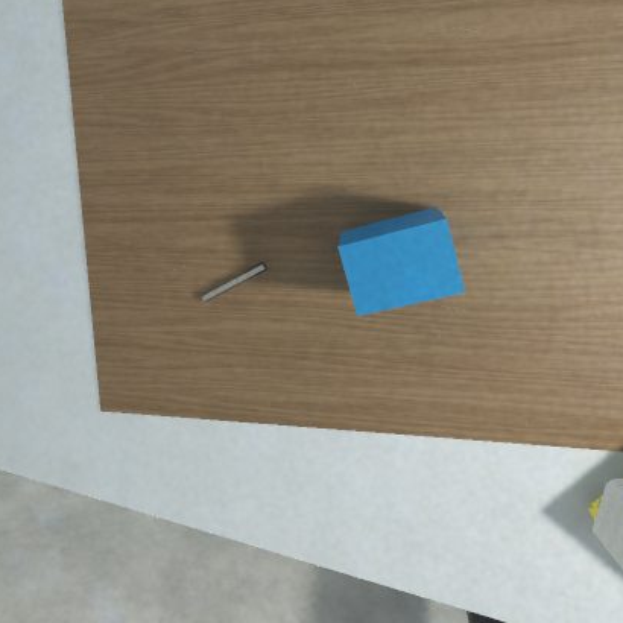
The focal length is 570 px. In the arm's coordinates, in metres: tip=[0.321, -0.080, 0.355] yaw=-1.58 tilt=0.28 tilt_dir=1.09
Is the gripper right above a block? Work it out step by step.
Block: pixel (400, 262)
Spot straight below the gripper: (346, 229)
Gap right in the image ≈ 0.031 m
Gap up in the image ≈ -0.008 m
Image right, in the arm's axes = (cos(yaw), sin(yaw)) = (cos(-1.58), sin(-1.58)) = (-0.009, -1.000)
Image up, in the arm's axes = (-sin(yaw), cos(yaw)) = (1.000, -0.009)
Move = gap right × image right + gap up × image up = 0.031 × (-0.009, -1.000) + (-0.008) × (1.000, -0.009) = (-0.008, -0.031) m
New position = tip + move = (0.321, -0.080) + (-0.008, -0.031) = (0.313, -0.111) m
Distance to move = √((-0.008)² + (-0.031)²) = 0.032 m
Lined up (within 0.02 m)? 0.032 ≥ 0.02, so no
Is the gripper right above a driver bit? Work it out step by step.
Driver bit: pixel (234, 281)
Spot straight below the gripper: (346, 229)
Gap right in the image ≈ -0.071 m
Gap up in the image ≈ -0.039 m
Image right, in the arm's axes = (cos(yaw), sin(yaw)) = (cos(-1.58), sin(-1.58)) = (-0.009, -1.000)
Image up, in the arm's axes = (-sin(yaw), cos(yaw)) = (1.000, -0.009)
Move = gap right × image right + gap up × image up = -0.071 × (-0.009, -1.000) + (-0.039) × (1.000, -0.009) = (-0.038, 0.071) m
New position = tip + move = (0.321, -0.080) + (-0.038, 0.071) = (0.283, -0.009) m
Distance to move = √((-0.038)² + 0.071²) = 0.081 m
Lined up (within 0.02 m)? 0.081 ≥ 0.02, so no
